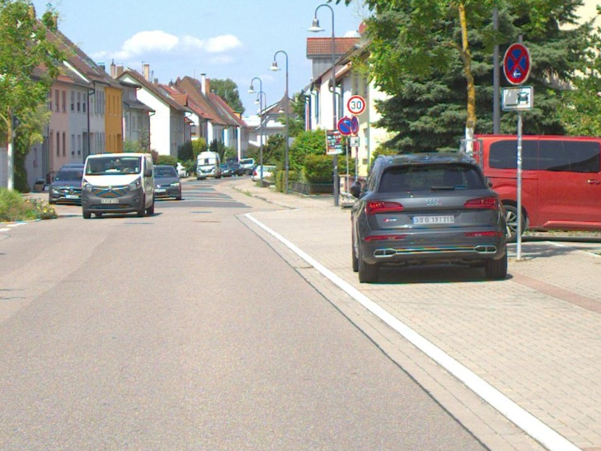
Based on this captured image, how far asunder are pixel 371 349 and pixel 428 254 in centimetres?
880

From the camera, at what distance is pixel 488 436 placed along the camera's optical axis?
1253 centimetres

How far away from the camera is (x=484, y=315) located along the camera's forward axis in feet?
72.4

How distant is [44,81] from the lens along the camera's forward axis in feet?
216

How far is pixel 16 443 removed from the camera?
1190 centimetres

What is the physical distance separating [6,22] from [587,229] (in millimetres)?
31695

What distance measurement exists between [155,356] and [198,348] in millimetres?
705

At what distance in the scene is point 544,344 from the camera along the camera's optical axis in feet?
60.5

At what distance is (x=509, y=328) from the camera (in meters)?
20.0

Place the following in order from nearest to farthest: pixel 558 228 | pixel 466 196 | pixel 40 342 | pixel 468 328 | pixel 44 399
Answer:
1. pixel 44 399
2. pixel 40 342
3. pixel 468 328
4. pixel 466 196
5. pixel 558 228

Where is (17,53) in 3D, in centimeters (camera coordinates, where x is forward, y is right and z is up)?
(6534, -861, 517)

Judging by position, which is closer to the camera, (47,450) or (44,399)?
(47,450)

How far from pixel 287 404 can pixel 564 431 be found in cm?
221

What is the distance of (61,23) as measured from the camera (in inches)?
2603

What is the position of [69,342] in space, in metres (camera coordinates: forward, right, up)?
(18.54, -1.98, -1.00)

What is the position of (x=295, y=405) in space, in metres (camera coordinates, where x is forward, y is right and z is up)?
(13.88, -0.03, -1.15)

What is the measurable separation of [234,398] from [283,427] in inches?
63.0

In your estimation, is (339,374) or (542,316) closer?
(339,374)

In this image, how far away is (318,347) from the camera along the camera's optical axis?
1835 centimetres

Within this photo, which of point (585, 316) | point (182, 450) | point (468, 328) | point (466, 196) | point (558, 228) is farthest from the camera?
point (558, 228)

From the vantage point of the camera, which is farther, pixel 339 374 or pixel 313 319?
pixel 313 319

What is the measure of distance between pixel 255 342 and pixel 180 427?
616cm

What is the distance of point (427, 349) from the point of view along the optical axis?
18.3m
